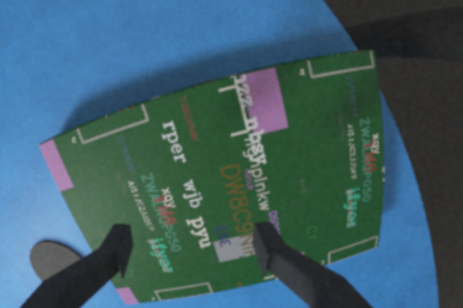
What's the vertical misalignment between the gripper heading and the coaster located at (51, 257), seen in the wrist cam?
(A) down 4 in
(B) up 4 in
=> (A) down 4 in
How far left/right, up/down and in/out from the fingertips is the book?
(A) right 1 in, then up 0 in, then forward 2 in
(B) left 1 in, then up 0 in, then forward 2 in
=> (A) right 1 in, then up 0 in, then forward 2 in
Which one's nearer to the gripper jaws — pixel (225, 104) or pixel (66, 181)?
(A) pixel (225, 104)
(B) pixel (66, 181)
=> (A) pixel (225, 104)
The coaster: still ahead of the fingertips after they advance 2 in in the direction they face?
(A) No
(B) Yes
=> (B) Yes
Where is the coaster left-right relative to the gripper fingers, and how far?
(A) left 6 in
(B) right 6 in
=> (A) left 6 in
